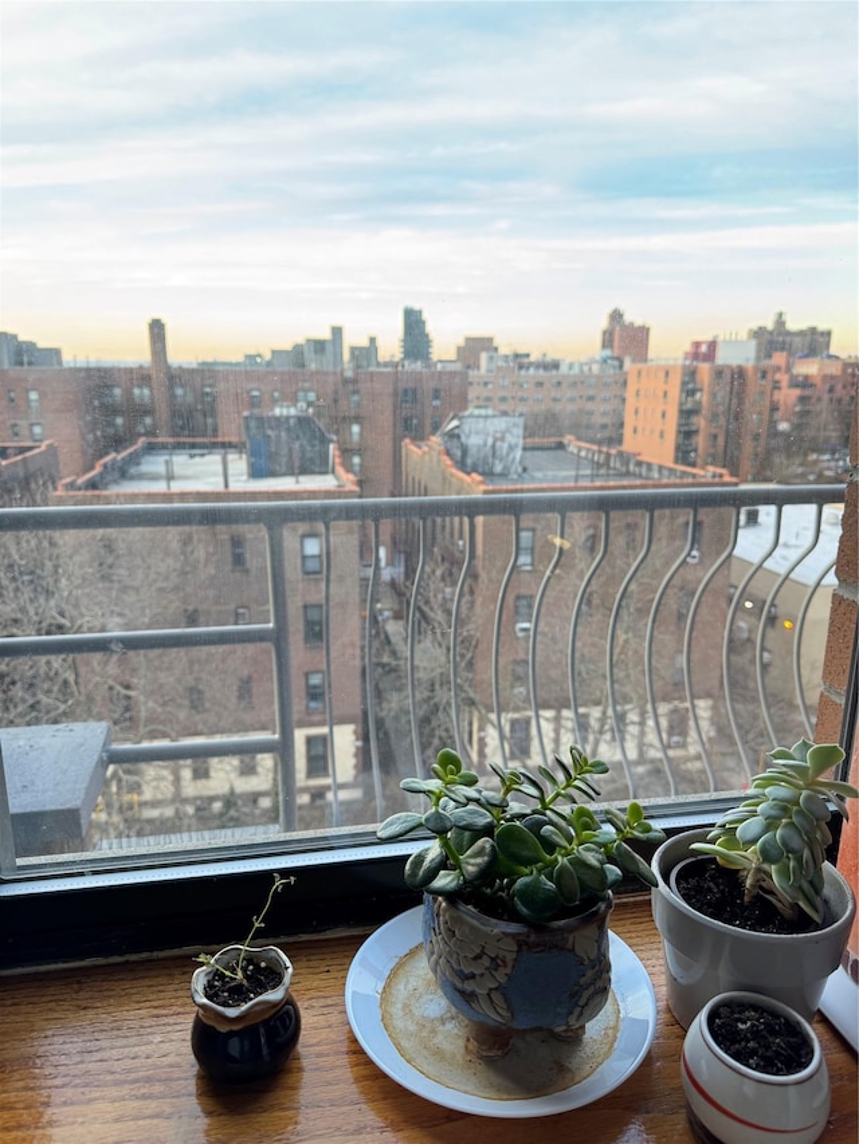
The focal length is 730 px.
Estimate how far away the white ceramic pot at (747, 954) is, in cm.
67.3
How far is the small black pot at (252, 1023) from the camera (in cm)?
67.1
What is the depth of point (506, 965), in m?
0.620
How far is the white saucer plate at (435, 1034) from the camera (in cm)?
74.6
